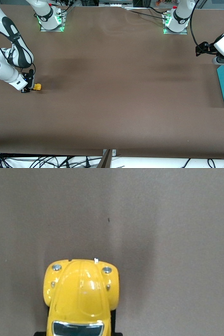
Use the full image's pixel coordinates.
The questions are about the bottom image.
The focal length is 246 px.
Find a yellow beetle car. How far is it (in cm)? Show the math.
Position in the image: (79, 326)
Opposite edges: (47, 333), (111, 333)
Apparent span = 111 - 47 = 64 px
Physical span ≈ 3.8 cm
Depth = focal length * physical span / apparent span = 246 * 3.8 / 64 = 14.6 cm
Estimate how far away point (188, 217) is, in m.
0.16
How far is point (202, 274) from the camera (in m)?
0.17
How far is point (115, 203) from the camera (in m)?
0.16
